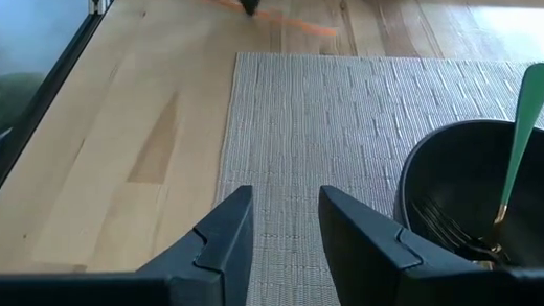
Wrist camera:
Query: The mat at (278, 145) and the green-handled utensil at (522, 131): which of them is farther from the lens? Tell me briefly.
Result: The mat.
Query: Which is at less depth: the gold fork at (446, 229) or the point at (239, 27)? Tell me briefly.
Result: The nearer one is the gold fork at (446, 229).
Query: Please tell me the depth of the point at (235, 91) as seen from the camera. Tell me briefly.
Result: It's 34.7 centimeters away.
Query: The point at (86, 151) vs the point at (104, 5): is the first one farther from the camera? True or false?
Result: False
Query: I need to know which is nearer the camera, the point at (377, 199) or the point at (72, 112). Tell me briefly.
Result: That's the point at (377, 199).
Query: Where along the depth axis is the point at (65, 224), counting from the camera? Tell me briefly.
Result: That's 25.4 centimeters.
